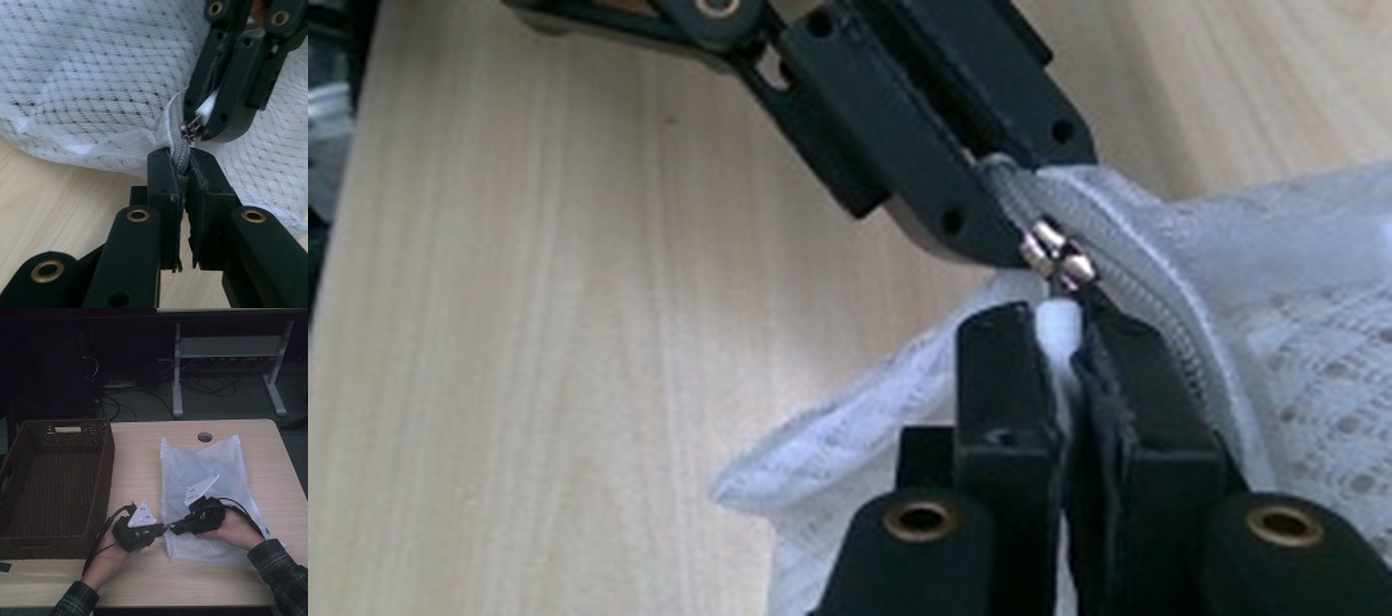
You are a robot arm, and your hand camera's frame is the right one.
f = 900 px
Query: Is it the case that the small metal slider at x=1058, y=259 is closer to the camera than point x=388, y=151?
Result: Yep.
Query: Point x=484, y=344 or point x=1137, y=324, farther from camera?
Result: point x=484, y=344
Query: From the viewpoint of this shot, is point x=898, y=287 under 10 cm away?
Result: Nope.
Query: Estimate, in the real 3D scene, the distance from the small metal slider at x=1058, y=259 to point x=719, y=117. Use centimetres. Leave out the unit.
Result: 13.1
